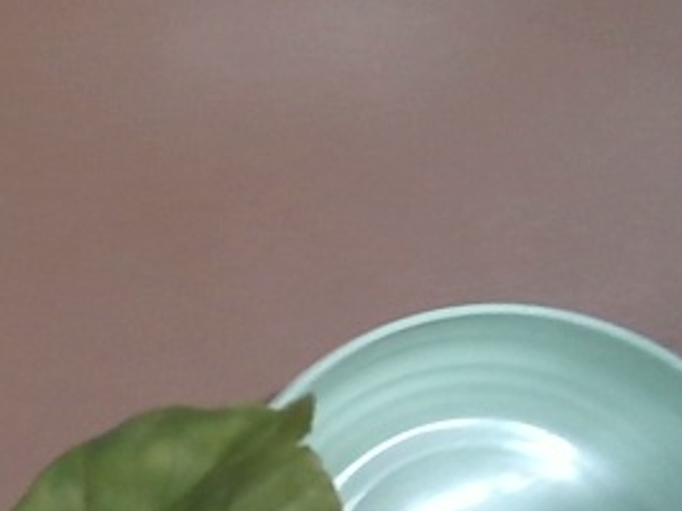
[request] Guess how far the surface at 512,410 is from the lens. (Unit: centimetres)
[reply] about 32 centimetres
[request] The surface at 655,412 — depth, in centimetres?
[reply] about 31 centimetres
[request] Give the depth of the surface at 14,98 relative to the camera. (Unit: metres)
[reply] about 0.33 metres
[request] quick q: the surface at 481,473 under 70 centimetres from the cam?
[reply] yes
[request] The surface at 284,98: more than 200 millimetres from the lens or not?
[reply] yes
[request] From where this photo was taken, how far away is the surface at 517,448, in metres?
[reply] about 0.32 metres
